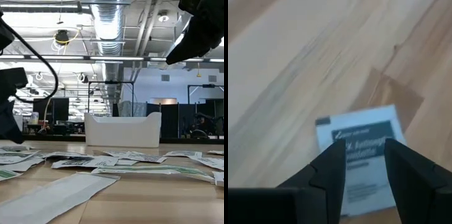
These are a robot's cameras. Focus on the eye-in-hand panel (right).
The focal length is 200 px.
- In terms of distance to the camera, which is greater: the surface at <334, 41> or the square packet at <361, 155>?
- the surface at <334, 41>
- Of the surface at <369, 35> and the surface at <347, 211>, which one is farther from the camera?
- the surface at <369, 35>
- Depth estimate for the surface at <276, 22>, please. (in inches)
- approx. 5.8 inches
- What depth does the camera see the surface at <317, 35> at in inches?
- approx. 5.7 inches
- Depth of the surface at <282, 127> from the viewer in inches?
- approx. 4.8 inches
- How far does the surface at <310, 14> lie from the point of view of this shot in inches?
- approx. 5.9 inches
